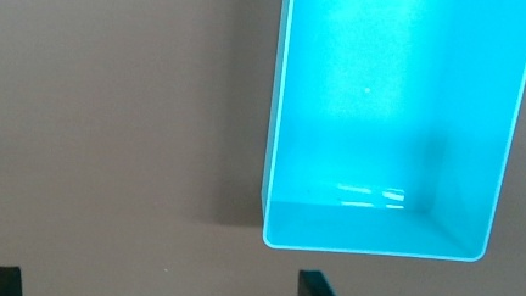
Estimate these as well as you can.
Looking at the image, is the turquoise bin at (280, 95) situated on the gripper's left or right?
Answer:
right
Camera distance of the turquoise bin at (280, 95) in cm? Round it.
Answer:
47 cm
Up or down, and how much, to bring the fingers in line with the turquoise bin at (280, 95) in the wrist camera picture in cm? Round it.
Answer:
up by 4 cm
